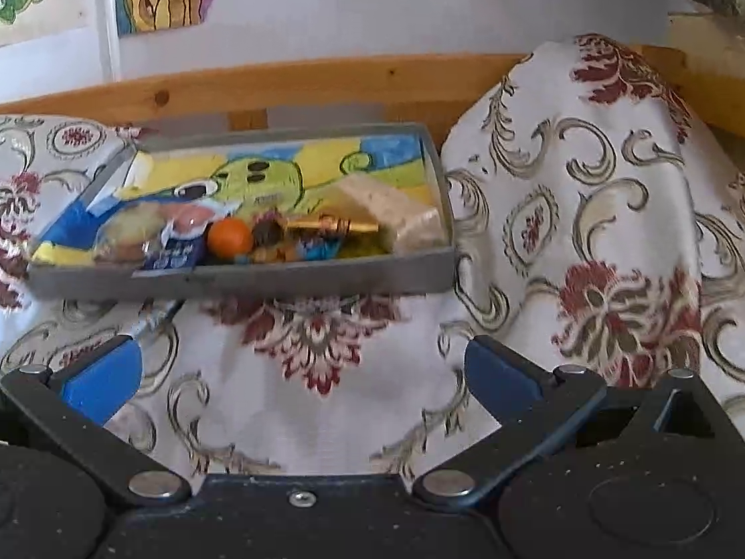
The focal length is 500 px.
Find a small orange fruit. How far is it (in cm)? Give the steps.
Location: (228, 236)
Edge pixels: (207, 246), (251, 231)
Apparent size = √((251 − 207)² + (246 − 231)²) = 46 px
Real size ≈ 3.6 cm
Depth = focal length × real size / apparent size = 500 × 3.6 / 46 = 39.1 cm
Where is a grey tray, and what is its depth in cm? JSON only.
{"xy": [422, 272], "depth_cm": 33.9}
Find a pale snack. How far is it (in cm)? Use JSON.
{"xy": [410, 224], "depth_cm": 33.8}
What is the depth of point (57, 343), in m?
0.374
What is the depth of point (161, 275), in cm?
36.0
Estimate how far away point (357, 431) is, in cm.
28.8
